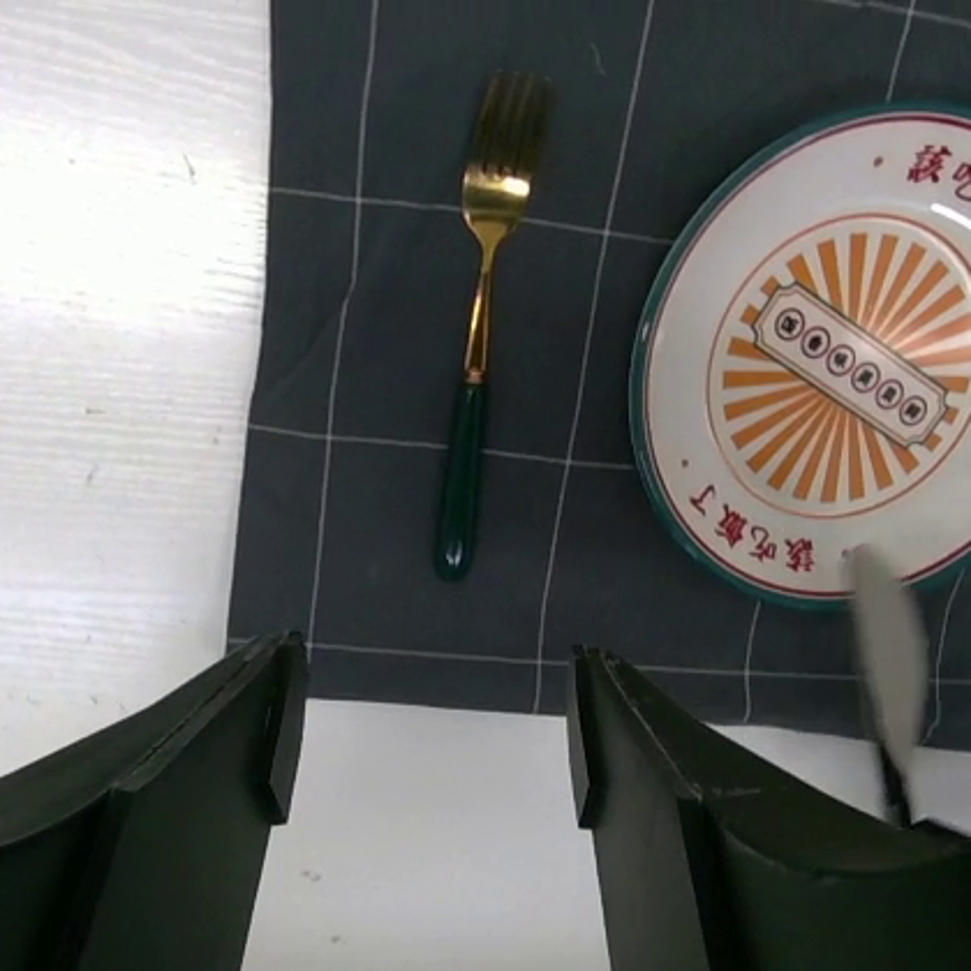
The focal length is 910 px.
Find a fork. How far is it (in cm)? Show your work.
Location: (516, 102)
Endpoints: (434, 560), (518, 75)
Size in pixels = √((518 - 434)² + (560 - 75)²) = 492 px
Real size ≈ 18.1 cm
Depth = focal length · real size / size in pixels = 910 · 18.1 / 492 = 33.5 cm
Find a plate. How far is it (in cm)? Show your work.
Location: (870, 338)
Endpoints: (814, 124), (919, 582)
Size in pixels = √((919 - 814)² + (582 - 124)²) = 470 px
Real size ≈ 19.4 cm
Depth = focal length · real size / size in pixels = 910 · 19.4 / 470 = 37.6 cm
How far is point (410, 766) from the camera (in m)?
0.417
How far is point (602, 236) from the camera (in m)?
0.343
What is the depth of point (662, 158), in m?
0.334
